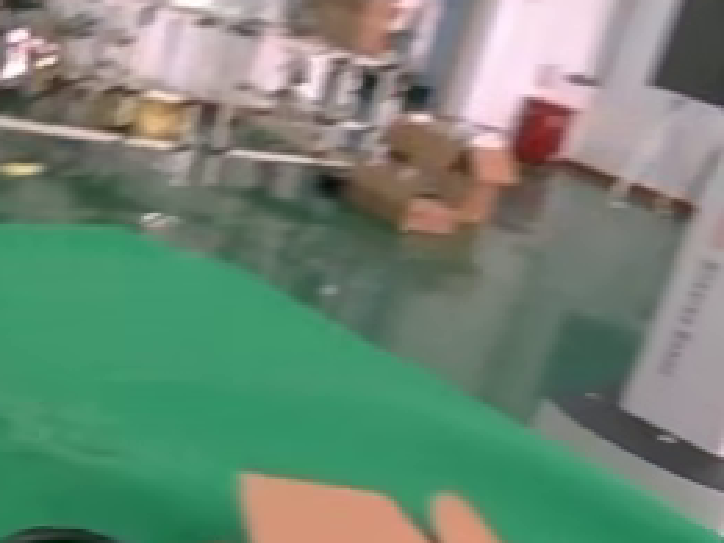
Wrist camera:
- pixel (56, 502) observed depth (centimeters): 51
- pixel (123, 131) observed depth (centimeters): 468
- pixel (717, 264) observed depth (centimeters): 235
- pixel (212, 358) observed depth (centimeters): 75
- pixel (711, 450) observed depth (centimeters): 239
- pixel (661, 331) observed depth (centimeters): 243
